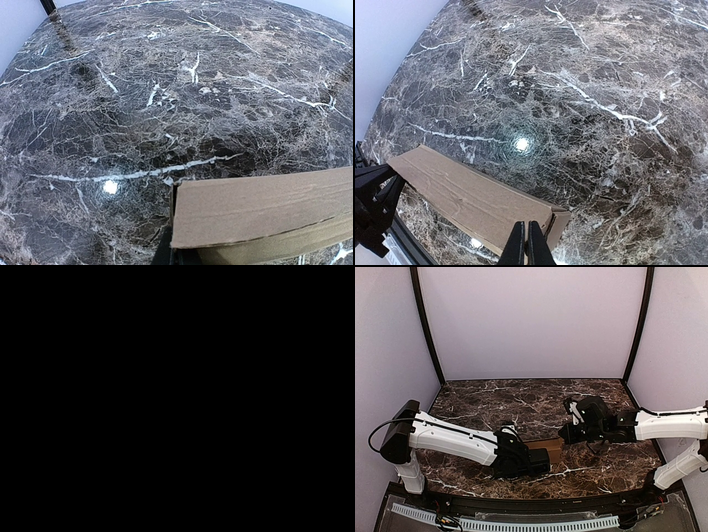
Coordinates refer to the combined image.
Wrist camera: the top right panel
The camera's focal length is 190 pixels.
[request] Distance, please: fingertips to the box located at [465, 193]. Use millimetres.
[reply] 74
